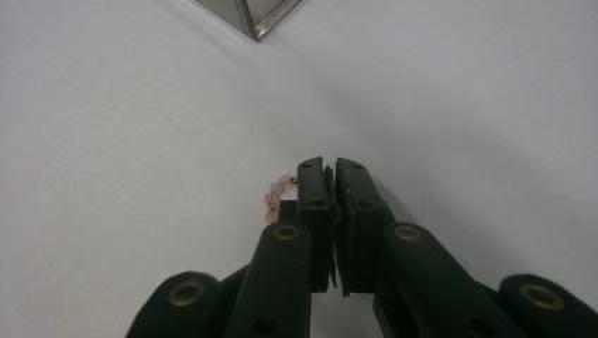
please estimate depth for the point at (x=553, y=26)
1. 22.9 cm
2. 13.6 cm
2
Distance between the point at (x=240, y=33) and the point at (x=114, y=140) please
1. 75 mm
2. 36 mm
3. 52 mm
1
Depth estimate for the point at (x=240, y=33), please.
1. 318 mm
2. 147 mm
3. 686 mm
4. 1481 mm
2
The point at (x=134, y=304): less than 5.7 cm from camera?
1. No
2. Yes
1
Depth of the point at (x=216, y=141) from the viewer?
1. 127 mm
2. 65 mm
1
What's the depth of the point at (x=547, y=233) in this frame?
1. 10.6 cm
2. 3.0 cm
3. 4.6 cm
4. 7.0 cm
1
